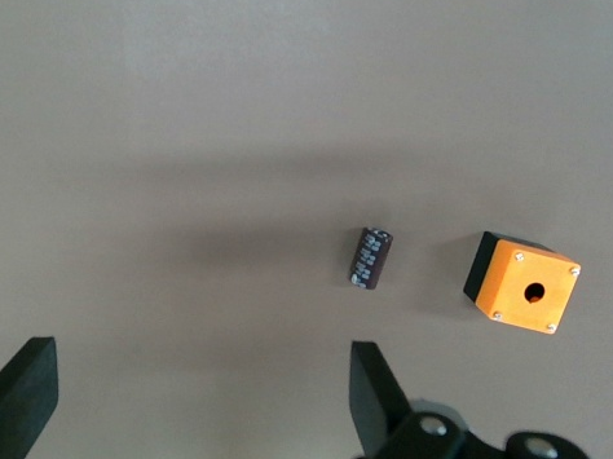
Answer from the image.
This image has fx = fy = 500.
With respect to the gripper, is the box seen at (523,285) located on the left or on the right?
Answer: right
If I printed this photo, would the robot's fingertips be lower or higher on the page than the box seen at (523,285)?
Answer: lower
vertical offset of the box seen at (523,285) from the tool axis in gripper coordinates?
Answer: down by 0.093 m
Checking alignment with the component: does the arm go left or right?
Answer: right
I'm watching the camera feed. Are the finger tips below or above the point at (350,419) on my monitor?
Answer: above
